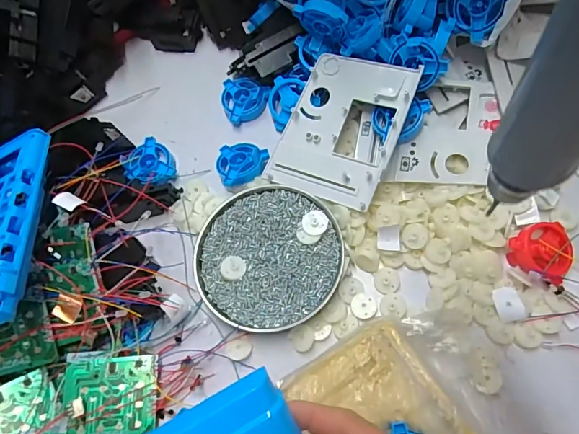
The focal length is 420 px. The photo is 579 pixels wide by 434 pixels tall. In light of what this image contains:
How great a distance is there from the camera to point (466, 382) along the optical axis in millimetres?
328

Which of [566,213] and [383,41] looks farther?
[383,41]

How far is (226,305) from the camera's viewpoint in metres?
0.382

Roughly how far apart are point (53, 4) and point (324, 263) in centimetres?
39.2

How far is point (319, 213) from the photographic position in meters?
0.386

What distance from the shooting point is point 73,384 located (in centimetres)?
36.1

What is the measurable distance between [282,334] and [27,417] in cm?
22.2

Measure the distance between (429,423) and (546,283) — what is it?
6.10 inches

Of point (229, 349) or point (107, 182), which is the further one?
point (107, 182)

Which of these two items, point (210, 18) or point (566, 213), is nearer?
point (566, 213)

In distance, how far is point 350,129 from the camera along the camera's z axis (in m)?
0.437

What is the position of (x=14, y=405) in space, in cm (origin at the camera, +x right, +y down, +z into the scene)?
(-22.8, 15.7, 36.5)

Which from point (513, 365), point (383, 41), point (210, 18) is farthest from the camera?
point (210, 18)

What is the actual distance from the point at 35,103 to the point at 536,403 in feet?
1.813

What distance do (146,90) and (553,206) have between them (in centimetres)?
45.5

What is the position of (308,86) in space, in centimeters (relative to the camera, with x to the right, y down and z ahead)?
(2.1, -13.4, 42.9)

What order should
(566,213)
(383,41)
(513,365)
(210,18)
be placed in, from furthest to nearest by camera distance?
(210,18) > (383,41) > (566,213) > (513,365)

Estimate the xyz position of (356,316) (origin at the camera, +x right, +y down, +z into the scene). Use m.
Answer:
(0.060, 0.089, 0.368)

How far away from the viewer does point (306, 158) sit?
41.6cm

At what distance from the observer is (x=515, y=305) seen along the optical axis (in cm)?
34.0

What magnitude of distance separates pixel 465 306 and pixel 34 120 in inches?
18.38

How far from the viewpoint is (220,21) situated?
493 millimetres

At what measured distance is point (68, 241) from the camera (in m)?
0.383
